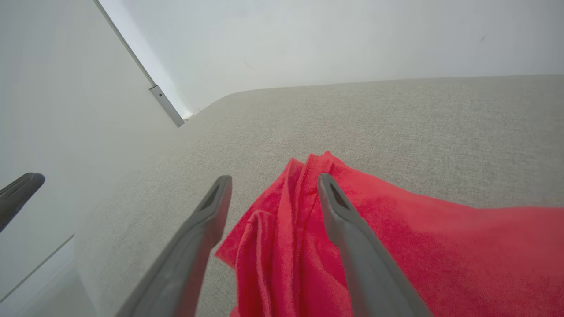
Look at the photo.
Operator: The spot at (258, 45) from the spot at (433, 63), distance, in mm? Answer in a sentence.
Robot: The Euclidean distance from the spot at (258, 45) to the spot at (433, 63) measures 444 millimeters.
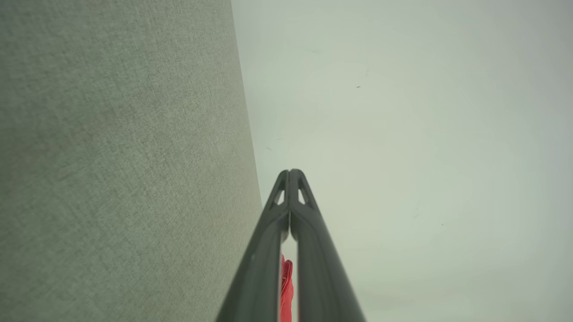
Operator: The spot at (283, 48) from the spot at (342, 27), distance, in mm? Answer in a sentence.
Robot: The Euclidean distance from the spot at (283, 48) to the spot at (342, 27) measures 116 millimeters.
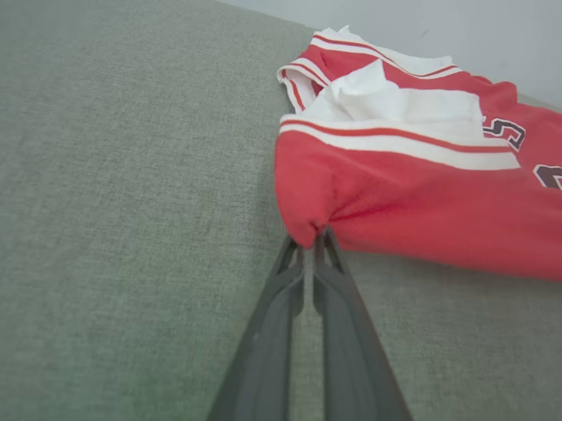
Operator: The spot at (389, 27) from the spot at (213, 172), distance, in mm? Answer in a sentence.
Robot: The Euclidean distance from the spot at (389, 27) to the spot at (213, 172) measures 531 millimeters.
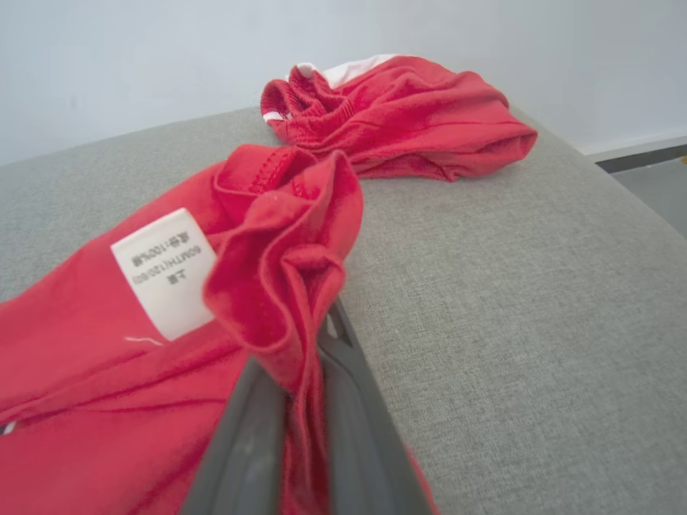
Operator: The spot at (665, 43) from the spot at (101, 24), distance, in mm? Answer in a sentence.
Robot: The Euclidean distance from the spot at (665, 43) to the spot at (101, 24) measures 867 millimeters.
